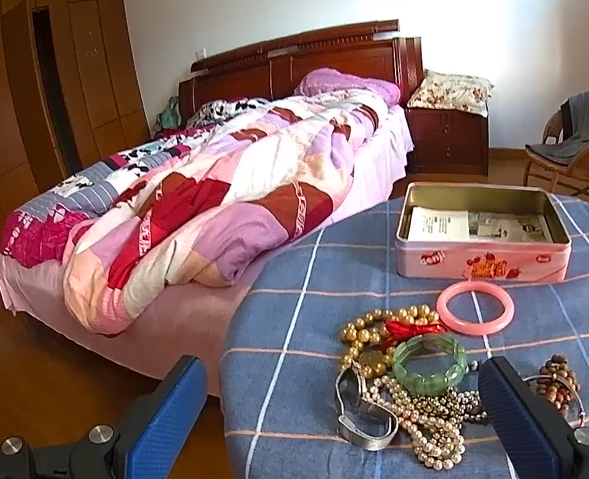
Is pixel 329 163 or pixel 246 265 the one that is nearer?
pixel 246 265

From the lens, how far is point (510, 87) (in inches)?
79.33

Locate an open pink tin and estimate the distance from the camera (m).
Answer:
(484, 231), 0.422 m

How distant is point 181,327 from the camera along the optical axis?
0.76 meters

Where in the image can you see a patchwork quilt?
[198, 207]

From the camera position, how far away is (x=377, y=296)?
36.4 centimetres

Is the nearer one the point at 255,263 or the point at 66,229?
the point at 255,263

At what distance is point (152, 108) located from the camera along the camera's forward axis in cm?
329.9

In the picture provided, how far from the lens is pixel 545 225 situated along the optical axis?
392mm

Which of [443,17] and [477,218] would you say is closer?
[477,218]

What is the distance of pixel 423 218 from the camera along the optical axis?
0.47 meters

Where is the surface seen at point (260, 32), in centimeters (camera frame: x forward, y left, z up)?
(255.0, 32.4, 166.3)

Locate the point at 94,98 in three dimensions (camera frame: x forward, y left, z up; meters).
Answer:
(2.764, 1.887, 1.302)

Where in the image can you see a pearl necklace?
(431, 433)

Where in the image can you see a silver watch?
(362, 416)

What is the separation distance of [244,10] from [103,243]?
247.7 centimetres

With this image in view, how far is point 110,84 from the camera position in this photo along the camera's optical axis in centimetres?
290.9

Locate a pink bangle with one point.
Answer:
(475,308)

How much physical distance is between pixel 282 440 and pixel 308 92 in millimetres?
2222

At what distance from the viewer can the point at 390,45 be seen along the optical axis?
2.10 metres

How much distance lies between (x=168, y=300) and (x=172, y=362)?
21.1 cm

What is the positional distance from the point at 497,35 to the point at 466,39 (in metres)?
0.23

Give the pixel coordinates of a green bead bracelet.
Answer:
[429, 363]
